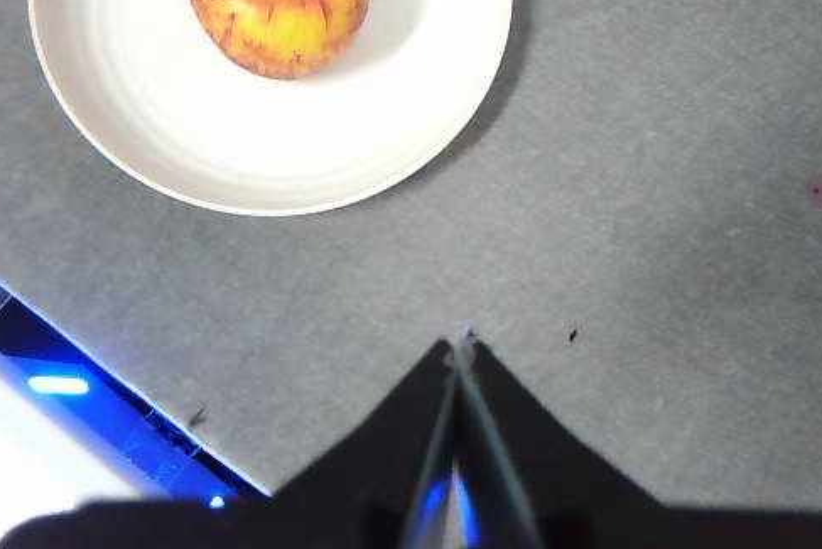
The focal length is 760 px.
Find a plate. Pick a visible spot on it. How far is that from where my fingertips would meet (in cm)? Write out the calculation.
Where the fingertips would meet: pixel (466, 355), depth ≈ 13.4 cm
Plate: pixel (227, 139), depth ≈ 33.1 cm
Ahead = object depth - fingertip depth = 33.1 - 13.4 = 19.7 cm
Right of the fingertips ≈ -10.4 cm
Down from the fingertips ≈ -5.6 cm
Straight-line distance = sqrt(ahead^2 + right^2 + down^2) = sqrt(19.7^2 + (-10.4)^2 + (-5.6)^2) = 23.0 cm
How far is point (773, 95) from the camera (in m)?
0.355
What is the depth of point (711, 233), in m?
0.344
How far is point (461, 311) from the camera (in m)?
0.332
